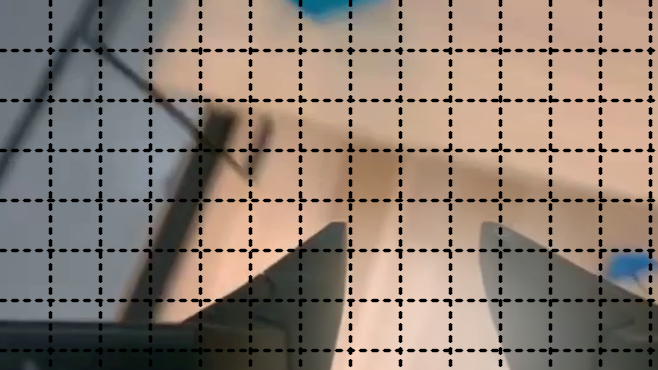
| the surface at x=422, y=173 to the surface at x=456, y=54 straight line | 149 mm. |
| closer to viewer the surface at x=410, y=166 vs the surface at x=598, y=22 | The surface at x=598, y=22. |
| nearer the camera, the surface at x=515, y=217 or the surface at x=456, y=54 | The surface at x=456, y=54. |
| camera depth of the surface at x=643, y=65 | 163 mm. |
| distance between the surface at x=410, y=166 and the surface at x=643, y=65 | 178 mm. |
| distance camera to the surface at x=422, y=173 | 320 mm. |
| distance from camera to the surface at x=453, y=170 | 316 mm. |
